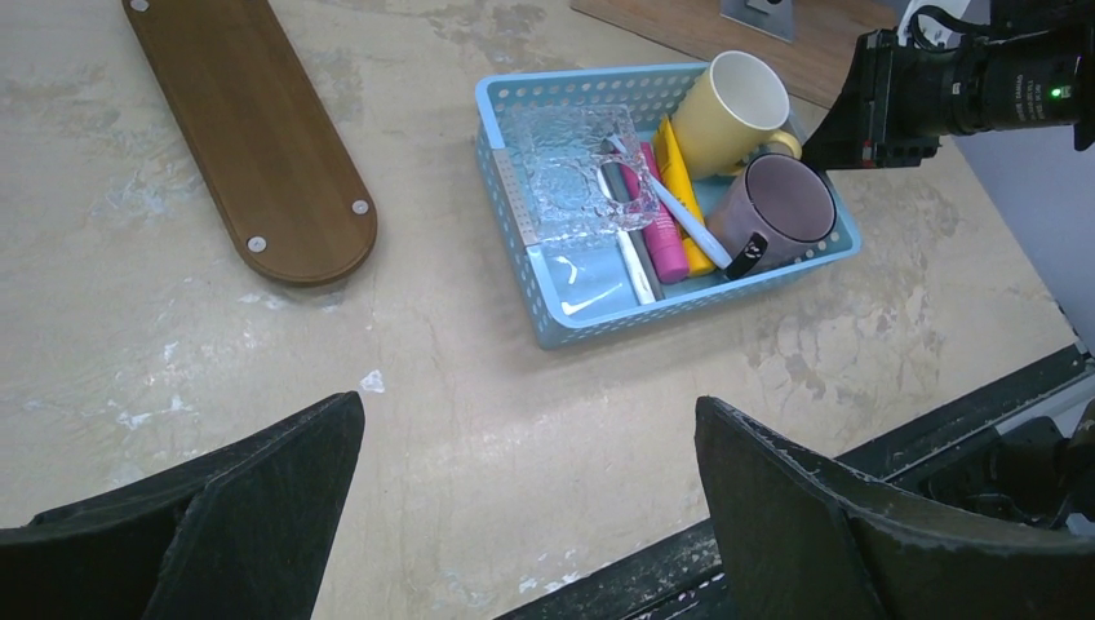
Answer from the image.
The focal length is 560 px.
- 17 centimeters: is the purple mug wider than that?
Options: Yes | No
- No
- How far is the light-blue basket seen at (644,87) located from the yellow tube seen at (666,151)?
Options: 3 centimeters | 6 centimeters | 4 centimeters | 9 centimeters
- 6 centimeters
